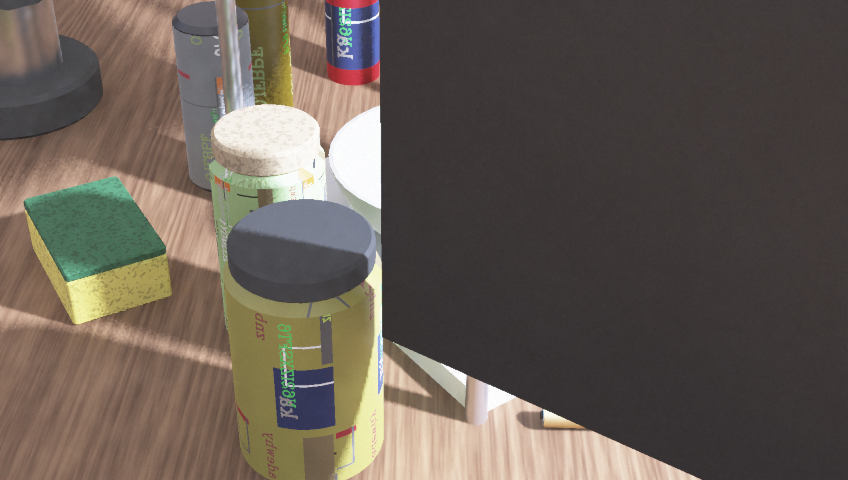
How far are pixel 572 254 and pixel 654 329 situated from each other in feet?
0.150

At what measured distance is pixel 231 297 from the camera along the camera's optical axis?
0.579m

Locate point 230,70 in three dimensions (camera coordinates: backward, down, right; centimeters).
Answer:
(-79.9, -11.5, -13.1)

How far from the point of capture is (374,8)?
100.3 centimetres

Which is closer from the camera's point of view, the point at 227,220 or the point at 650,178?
the point at 650,178

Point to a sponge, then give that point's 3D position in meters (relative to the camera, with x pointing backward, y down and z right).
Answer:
(98, 249), at (-0.749, 0.006, -0.207)

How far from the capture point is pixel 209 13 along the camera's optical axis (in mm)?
826

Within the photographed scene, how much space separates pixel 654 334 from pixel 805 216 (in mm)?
91

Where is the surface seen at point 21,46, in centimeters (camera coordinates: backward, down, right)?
(-93.2, -15.3, -31.9)

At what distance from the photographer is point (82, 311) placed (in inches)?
29.30

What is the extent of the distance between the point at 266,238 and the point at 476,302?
115mm

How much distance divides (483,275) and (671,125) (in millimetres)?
127

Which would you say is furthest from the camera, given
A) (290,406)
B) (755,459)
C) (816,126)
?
(290,406)

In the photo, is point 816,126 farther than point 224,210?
No

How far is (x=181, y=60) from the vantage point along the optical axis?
2.709 ft

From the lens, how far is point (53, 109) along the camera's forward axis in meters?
0.942

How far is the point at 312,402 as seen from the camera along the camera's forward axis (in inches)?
23.44

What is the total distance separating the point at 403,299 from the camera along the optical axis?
56.7cm
